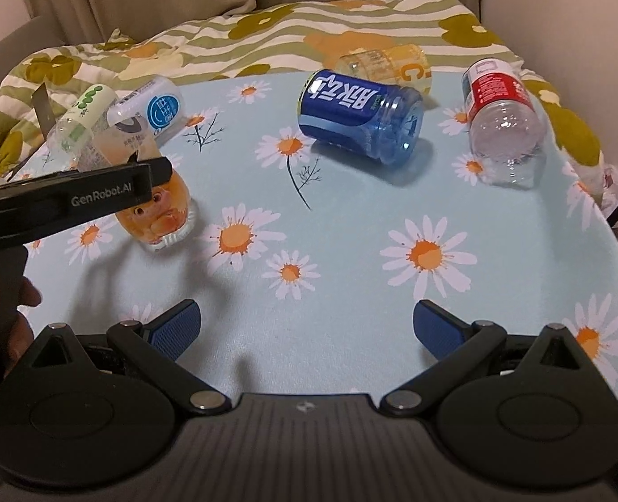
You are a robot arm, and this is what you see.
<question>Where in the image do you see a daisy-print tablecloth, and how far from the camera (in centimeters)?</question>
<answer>(344, 262), 21.7 cm</answer>
